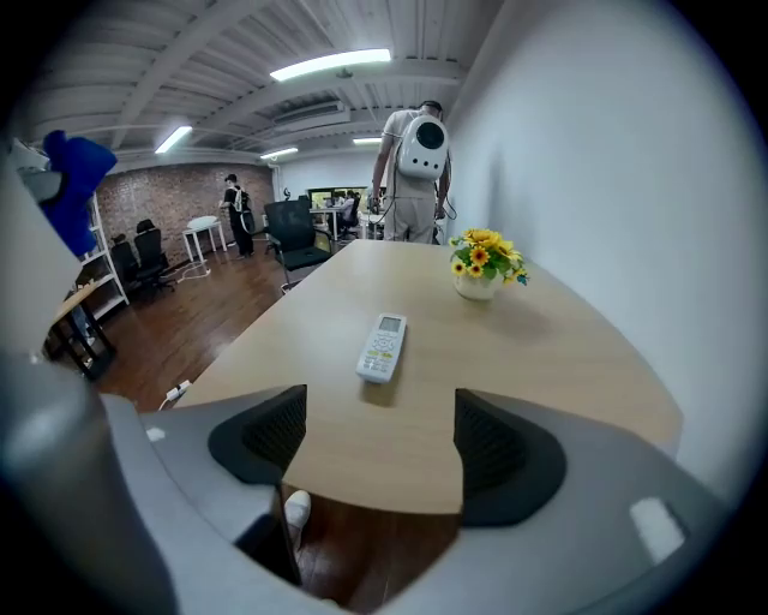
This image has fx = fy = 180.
Do you know how wide the white remote control is?
Roughly 53 mm

distance from camera to the white remote control?
Roughly 259 mm

